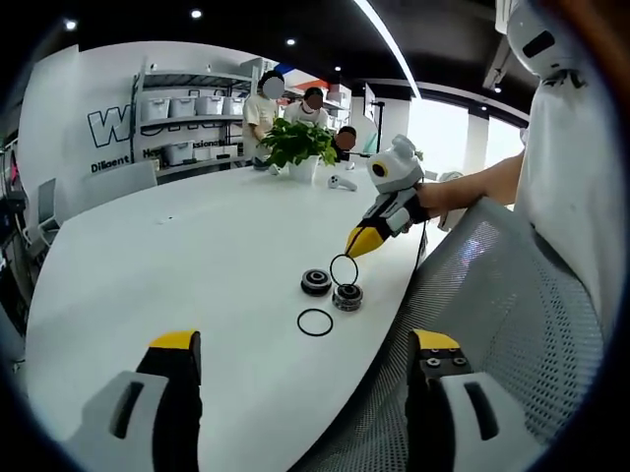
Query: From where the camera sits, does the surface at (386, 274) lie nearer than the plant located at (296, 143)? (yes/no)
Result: Yes
